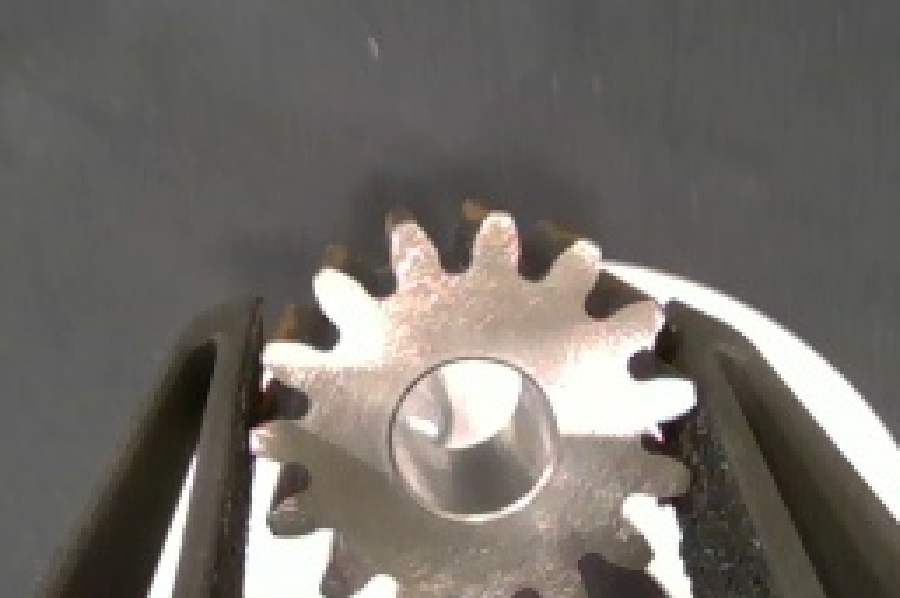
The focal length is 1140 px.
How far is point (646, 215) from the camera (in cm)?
18.9
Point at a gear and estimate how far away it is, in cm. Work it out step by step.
Pixel: (488, 344)
Edges: (453, 595), (501, 213)
Size in the image = sqrt((501 - 453)^2 + (595 - 213)^2) = 385 px
Real size: about 3.8 cm
Depth = focal length * real size / size in the image = 1140 * 3.8 / 385 = 11.3 cm
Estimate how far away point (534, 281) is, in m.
0.105
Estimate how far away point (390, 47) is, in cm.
18.5
